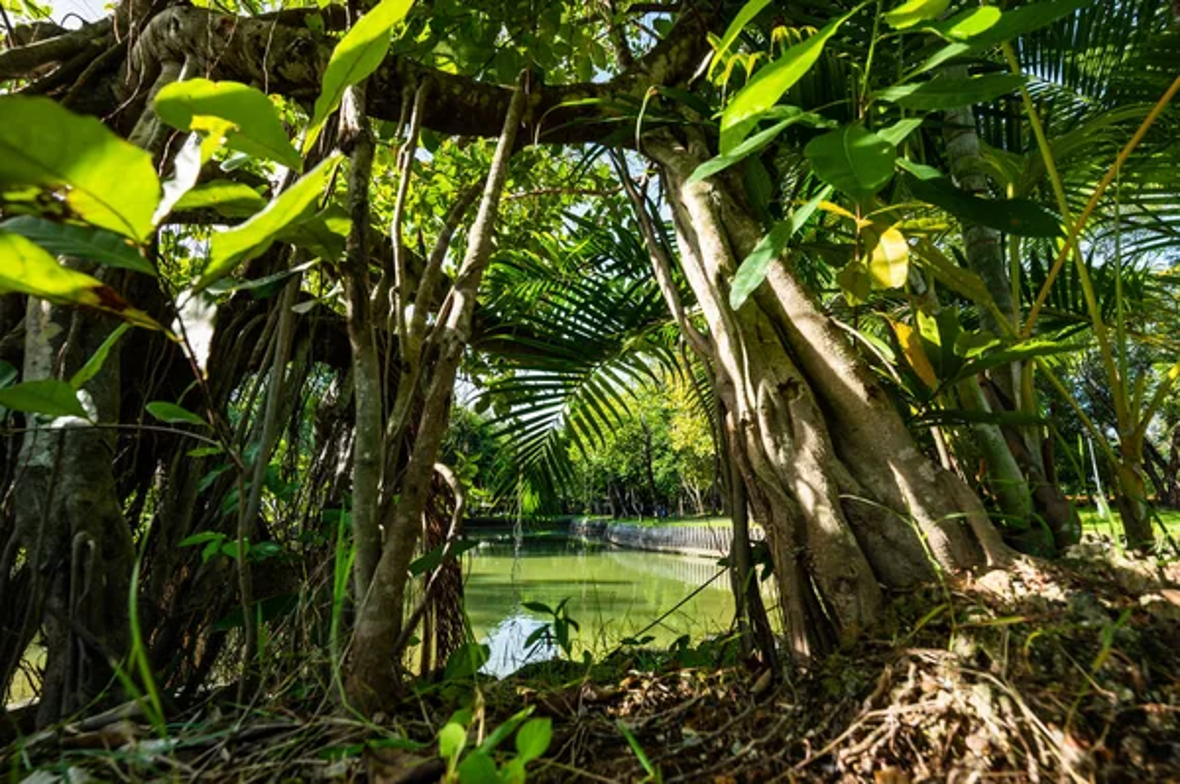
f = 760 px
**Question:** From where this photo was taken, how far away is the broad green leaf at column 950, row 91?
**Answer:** 70.0 cm

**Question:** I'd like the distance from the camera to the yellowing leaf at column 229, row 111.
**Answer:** 62.7 cm

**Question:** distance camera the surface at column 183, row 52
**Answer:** 94.8 cm

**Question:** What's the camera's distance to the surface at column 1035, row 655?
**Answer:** 68.4 cm

